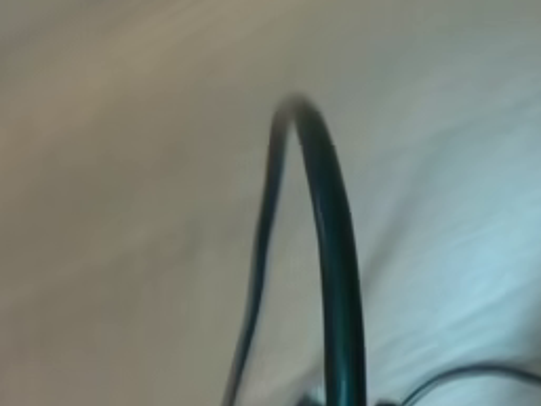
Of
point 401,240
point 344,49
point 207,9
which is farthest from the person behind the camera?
point 207,9

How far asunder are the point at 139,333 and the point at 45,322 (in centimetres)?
6.6

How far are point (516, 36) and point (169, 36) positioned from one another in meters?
0.206

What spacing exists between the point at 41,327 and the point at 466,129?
27.8 cm

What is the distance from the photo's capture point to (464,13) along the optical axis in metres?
0.352

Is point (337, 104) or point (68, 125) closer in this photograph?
point (337, 104)

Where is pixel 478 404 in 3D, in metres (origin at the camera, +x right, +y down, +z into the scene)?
(0.103, 0.099, 0.327)

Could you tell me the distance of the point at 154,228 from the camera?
41.1cm

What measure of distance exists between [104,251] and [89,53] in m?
0.125

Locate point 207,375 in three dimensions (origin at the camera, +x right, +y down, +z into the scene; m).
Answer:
(-0.033, 0.095, 0.387)

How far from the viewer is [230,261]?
1.278 ft

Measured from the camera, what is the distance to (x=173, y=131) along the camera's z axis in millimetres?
414

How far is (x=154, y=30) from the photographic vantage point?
1.403 ft

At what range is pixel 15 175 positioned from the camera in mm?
456

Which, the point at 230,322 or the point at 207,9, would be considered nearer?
the point at 230,322

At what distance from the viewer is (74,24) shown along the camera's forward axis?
44.9 centimetres

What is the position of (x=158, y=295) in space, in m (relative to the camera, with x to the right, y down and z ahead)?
(-0.062, 0.053, 0.405)

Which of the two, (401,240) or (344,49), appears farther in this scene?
(344,49)

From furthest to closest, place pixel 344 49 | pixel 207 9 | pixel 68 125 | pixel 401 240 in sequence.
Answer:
pixel 68 125, pixel 207 9, pixel 344 49, pixel 401 240

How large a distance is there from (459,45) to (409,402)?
0.615 feet

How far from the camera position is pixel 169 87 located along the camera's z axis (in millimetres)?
418

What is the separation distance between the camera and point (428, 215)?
348mm

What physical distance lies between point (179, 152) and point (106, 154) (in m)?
0.050
